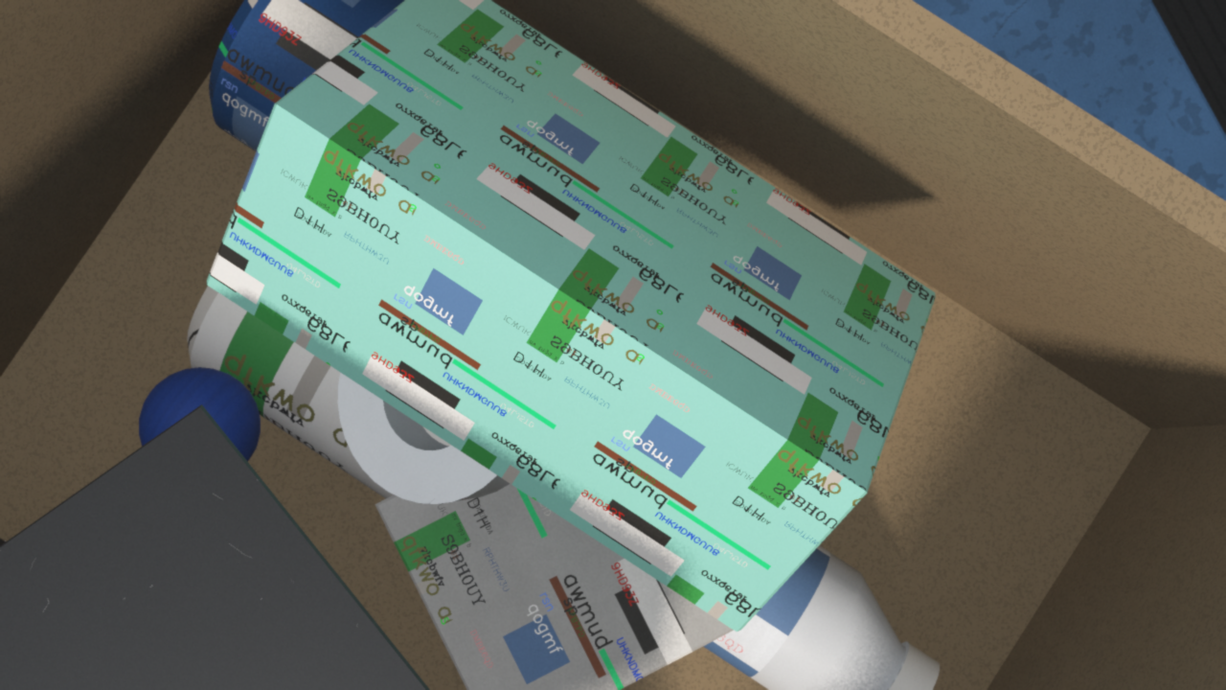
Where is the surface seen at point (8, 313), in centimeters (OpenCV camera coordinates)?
(-22.0, -1.1, 55.1)

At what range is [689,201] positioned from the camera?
16.21 inches

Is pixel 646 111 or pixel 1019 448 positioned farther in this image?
pixel 1019 448

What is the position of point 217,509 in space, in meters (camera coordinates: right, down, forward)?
(-0.093, 0.039, 0.356)

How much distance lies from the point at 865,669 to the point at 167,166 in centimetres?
32.3

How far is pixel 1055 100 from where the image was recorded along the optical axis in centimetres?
36.8

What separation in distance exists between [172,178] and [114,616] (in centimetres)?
27.7

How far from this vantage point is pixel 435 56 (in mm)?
405

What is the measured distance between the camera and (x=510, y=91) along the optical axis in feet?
1.342

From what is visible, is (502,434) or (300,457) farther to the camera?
(300,457)

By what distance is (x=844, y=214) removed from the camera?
0.562 m

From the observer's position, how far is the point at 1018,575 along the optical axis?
1.888 feet

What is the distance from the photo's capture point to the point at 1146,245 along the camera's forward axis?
1.296 ft

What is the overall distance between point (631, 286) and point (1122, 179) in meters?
0.122

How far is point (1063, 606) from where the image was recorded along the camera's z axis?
1.803 ft

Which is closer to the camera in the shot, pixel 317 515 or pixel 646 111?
pixel 646 111

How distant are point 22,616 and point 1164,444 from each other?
39.7 centimetres

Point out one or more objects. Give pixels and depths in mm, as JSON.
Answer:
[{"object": "box", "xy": [577, 296], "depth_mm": 364}]
